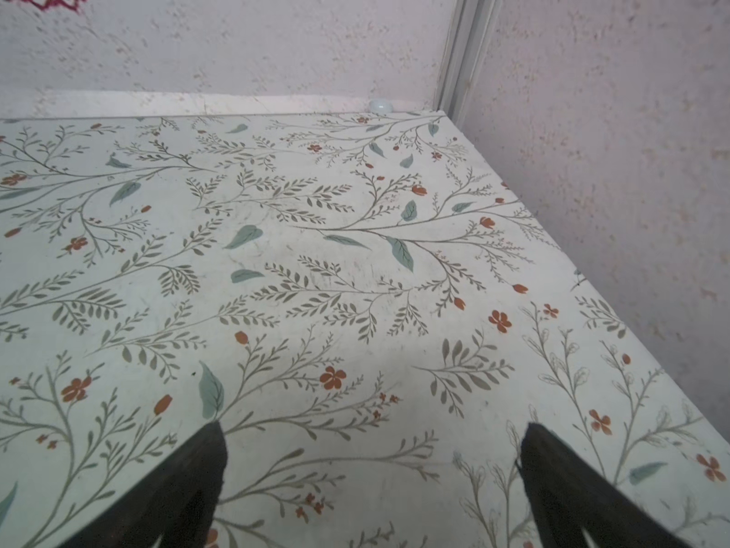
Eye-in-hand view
In terms of depth, which comes first from the camera: pixel [442, 397] or pixel [92, 21]? pixel [442, 397]
In terms of depth, which comes first from the camera: pixel [660, 515] or pixel [655, 138]? pixel [660, 515]
In terms of depth, which comes first from the camera: pixel [206, 151] or pixel [345, 438]? pixel [345, 438]
